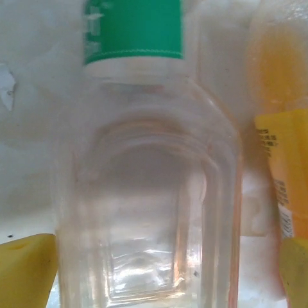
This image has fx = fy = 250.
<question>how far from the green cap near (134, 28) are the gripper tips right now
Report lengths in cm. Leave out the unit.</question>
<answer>7.4</answer>
